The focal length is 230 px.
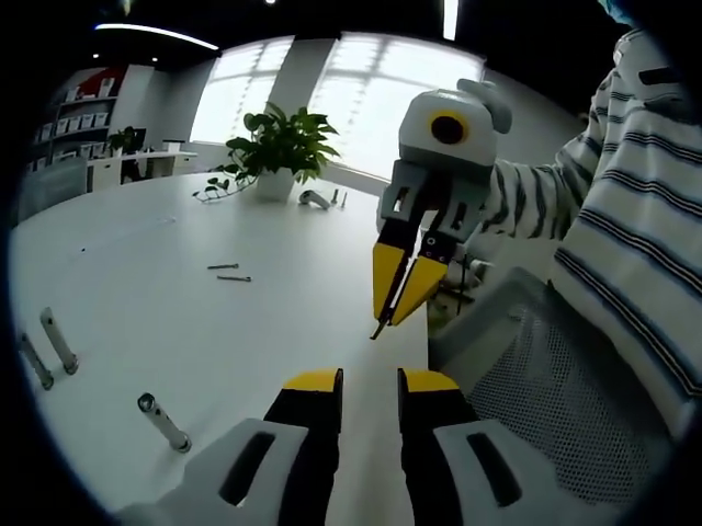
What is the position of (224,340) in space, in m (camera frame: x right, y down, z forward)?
(-0.145, 0.074, 0.196)

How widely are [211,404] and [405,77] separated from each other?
2.80 meters

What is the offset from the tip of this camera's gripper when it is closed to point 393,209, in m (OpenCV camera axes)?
(0.016, -0.100, 0.046)

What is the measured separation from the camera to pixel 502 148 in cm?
185.2

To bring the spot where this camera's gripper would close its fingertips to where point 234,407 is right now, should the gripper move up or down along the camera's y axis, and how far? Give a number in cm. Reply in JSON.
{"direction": "down", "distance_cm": 5.3}

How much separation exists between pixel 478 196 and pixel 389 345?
200 mm

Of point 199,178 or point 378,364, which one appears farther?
point 199,178

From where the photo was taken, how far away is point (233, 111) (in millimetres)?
2421

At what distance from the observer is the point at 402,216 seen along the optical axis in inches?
6.14

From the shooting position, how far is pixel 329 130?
0.69 meters

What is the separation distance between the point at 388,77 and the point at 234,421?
2813mm

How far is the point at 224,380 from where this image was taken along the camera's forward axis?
15.6 cm

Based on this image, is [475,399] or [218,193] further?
[218,193]

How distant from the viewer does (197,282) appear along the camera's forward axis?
0.25 metres

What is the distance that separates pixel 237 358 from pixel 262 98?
11.247 feet

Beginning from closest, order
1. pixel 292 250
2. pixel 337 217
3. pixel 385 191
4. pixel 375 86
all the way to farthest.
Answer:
pixel 385 191 → pixel 292 250 → pixel 337 217 → pixel 375 86

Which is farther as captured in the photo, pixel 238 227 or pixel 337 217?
pixel 337 217

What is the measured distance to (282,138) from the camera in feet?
2.15

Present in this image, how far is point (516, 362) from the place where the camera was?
0.19m

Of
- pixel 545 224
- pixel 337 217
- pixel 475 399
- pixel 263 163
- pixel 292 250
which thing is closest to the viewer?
pixel 475 399

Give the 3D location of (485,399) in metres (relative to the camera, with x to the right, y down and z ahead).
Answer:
(0.122, 0.136, 0.188)

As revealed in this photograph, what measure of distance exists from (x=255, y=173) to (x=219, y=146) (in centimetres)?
300.4

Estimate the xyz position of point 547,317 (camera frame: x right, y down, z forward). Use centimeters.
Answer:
(19.2, 5.3, 18.7)

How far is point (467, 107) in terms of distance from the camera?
114mm

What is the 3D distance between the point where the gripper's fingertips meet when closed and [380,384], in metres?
0.12

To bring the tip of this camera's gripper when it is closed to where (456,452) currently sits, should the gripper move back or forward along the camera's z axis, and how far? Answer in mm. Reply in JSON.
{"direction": "back", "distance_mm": 70}

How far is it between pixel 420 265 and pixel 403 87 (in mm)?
2618
